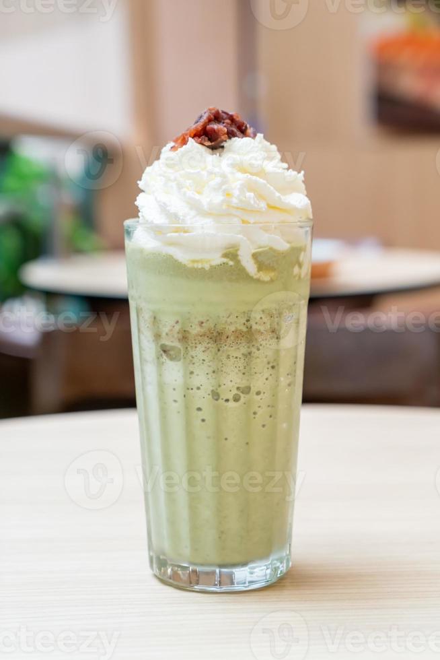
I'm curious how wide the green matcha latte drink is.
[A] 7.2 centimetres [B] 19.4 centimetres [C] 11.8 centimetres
A

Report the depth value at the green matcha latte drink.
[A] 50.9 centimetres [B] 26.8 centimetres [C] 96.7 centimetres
A

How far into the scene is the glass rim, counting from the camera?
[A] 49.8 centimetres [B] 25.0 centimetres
A

